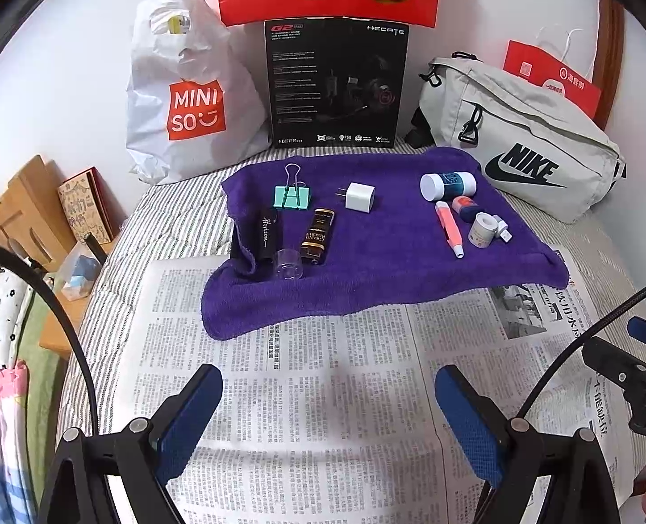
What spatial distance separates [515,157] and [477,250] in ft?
0.63

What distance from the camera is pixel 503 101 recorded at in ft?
0.97

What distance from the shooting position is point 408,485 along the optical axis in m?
0.13

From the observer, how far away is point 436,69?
0.36 meters

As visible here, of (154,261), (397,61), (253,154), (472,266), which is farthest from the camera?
(253,154)

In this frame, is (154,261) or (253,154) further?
(253,154)

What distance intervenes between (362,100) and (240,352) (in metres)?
0.40

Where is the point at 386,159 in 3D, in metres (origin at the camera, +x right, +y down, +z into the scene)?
(0.087, -0.144, 0.356)

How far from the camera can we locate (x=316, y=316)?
0.23 metres

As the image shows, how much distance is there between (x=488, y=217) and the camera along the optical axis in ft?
0.90

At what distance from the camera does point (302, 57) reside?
1.065 ft

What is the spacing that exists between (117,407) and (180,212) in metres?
0.26

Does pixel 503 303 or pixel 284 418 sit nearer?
pixel 284 418

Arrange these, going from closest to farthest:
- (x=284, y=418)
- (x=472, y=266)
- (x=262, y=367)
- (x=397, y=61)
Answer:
(x=284, y=418)
(x=262, y=367)
(x=472, y=266)
(x=397, y=61)

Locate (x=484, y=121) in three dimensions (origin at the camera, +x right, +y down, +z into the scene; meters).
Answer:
(0.237, -0.218, 0.321)

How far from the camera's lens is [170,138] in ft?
1.07

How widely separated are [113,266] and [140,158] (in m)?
0.19

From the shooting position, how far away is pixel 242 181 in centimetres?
31.7

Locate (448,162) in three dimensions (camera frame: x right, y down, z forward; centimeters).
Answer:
(18.4, -15.2, 35.9)

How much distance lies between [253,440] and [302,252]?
0.17 metres

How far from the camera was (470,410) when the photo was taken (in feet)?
0.23

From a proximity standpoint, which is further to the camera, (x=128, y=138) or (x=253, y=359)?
(x=128, y=138)

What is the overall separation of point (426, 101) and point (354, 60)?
15.5cm
